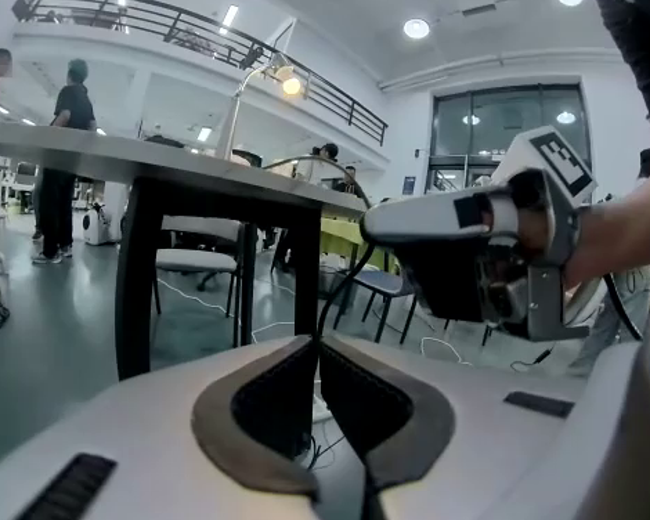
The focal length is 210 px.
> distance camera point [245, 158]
Point [245, 158] sits about 141.1 centimeters away.
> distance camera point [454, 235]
Point [454, 235] sits about 11.2 centimeters away.
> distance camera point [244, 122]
Point [244, 122] sits about 321.4 centimeters away.
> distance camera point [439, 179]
Point [439, 179] sits about 424.0 centimeters away.
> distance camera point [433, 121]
Point [433, 121] sits about 411.8 centimeters away.
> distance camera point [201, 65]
Point [201, 65] sits about 184.2 centimeters away.
